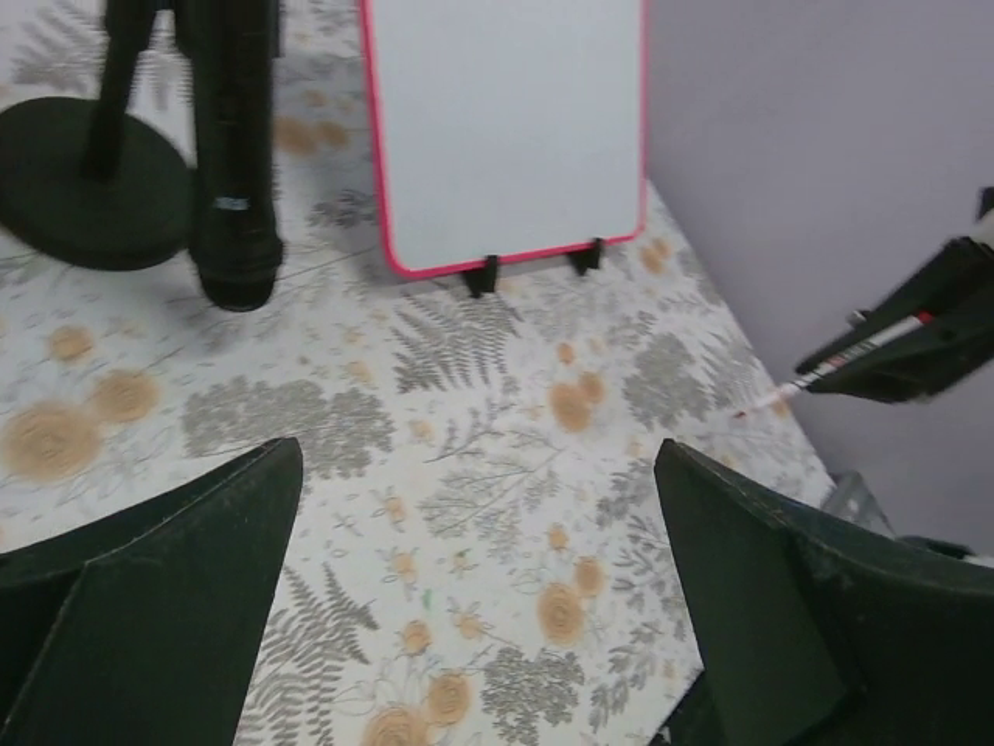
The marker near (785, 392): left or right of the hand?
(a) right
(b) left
a

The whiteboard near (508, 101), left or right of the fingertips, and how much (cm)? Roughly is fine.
2 cm right.

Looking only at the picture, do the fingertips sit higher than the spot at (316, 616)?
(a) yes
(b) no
a

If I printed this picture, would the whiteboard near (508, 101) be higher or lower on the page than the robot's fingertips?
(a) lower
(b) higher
b

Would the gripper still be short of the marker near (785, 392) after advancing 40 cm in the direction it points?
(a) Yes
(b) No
b

